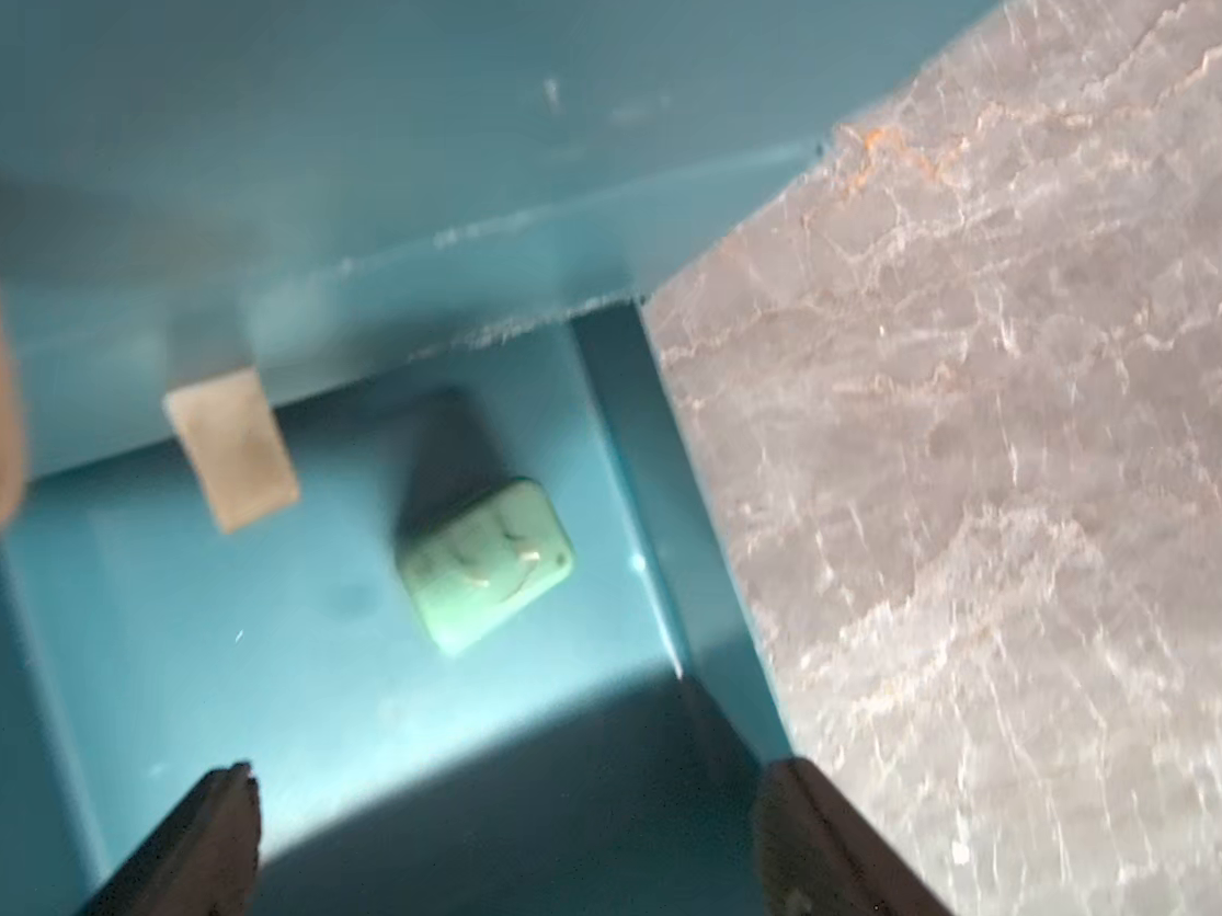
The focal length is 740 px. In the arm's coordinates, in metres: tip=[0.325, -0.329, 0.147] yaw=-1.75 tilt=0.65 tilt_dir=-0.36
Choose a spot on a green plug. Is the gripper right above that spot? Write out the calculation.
Green plug: pixel (488, 564)
Spot straight below the gripper: (461, 662)
Error right in the picture ≈ 0.005 m
Error up in the picture ≈ 0.022 m
Picture right, in the arm's axes = (cos(yaw), sin(yaw)) = (cos(-1.75), sin(-1.75)) = (-0.178, -0.984)
Picture up, in the arm's axes = (-sin(yaw), cos(yaw)) = (0.984, -0.178)
Move = error right · picture right + error up · picture up = 0.005 · (-0.178, -0.984) + 0.022 · (0.984, -0.178) = (0.021, -0.009) m
Target = tip + move = (0.325, -0.329) + (0.021, -0.009) = (0.346, -0.338) m
Distance to move = √(0.021² + (-0.009)²) = 0.023 m
Lined up (within 0.02 m)? 0.023 ≥ 0.02, so no
